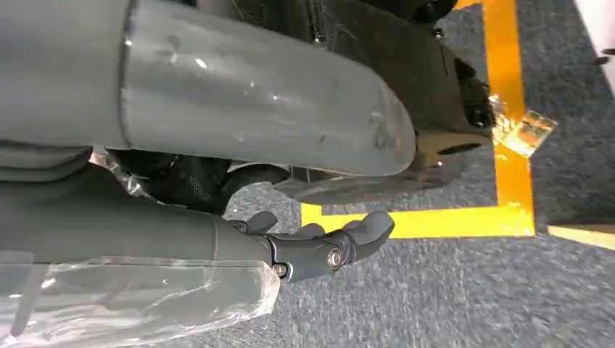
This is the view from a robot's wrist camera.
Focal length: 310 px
From where the picture was taken, pixel (306, 313) is about 31.6 inches away.
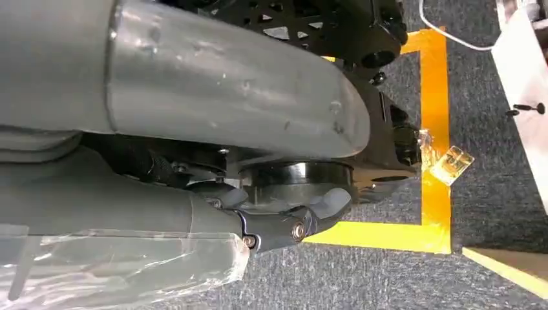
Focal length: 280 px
From where the picture was taken, pixel (293, 26) is about 12.6 inches away.
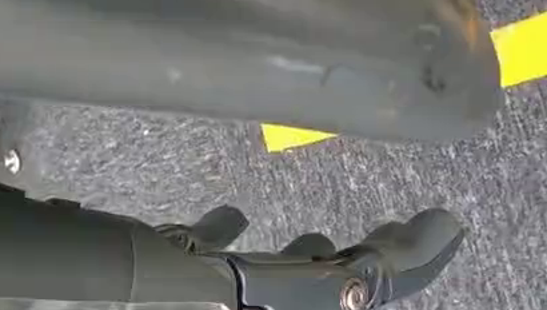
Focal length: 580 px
From where the picture was taken, pixel (419, 151) is about 25.8 inches away.
